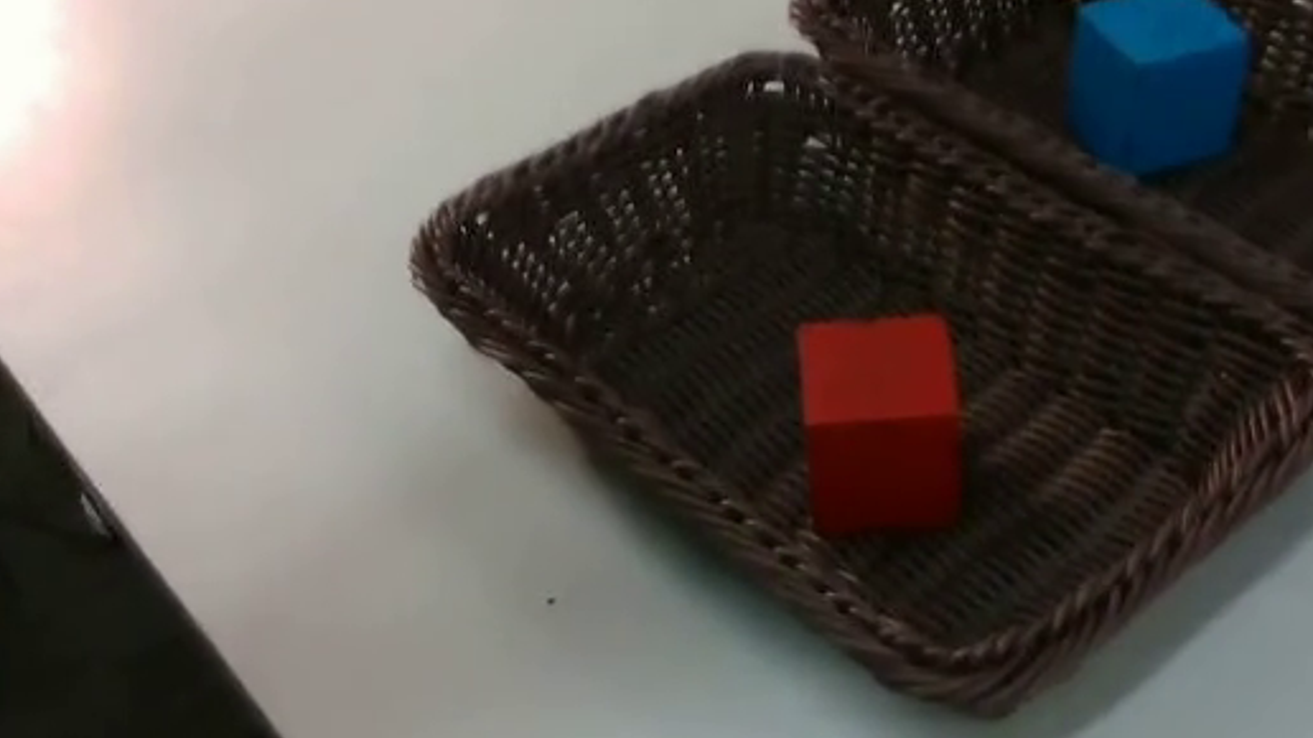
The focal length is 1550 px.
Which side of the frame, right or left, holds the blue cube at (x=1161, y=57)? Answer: Right
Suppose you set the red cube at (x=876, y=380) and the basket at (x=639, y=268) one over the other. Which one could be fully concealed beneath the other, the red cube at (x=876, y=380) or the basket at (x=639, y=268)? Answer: The red cube
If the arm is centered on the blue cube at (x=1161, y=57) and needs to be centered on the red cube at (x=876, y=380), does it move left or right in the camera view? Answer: Left
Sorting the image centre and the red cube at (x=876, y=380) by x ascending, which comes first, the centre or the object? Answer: The centre
